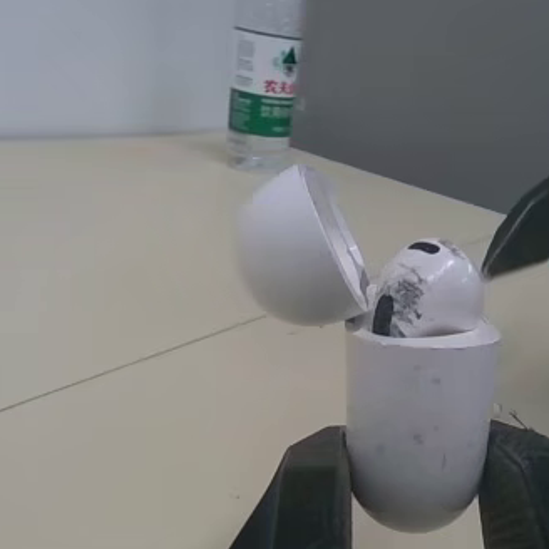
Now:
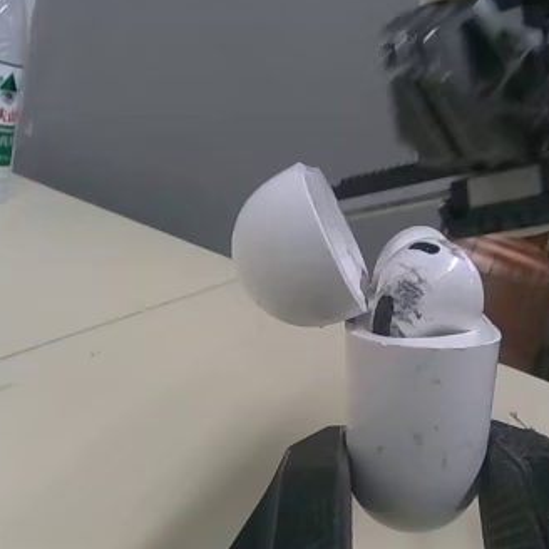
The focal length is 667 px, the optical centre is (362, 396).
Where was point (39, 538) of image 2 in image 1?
hidden
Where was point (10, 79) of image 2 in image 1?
[291, 52]
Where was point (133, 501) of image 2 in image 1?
hidden
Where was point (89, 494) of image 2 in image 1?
hidden
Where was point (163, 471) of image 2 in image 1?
hidden
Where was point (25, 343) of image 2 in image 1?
hidden
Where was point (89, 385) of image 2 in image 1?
hidden
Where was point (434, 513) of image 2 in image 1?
on the gripper
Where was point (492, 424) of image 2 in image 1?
on the gripper
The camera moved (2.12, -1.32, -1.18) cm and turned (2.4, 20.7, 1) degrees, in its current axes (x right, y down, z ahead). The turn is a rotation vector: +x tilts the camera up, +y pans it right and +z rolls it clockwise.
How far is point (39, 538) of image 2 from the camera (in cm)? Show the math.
In image 1: hidden, so can't triangulate
Estimated depth ≈ 24.4 cm
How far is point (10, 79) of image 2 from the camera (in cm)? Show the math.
In image 1: (291, 52)
Lens distortion: too large to triangulate
Estimated depth ≈ 57.0 cm
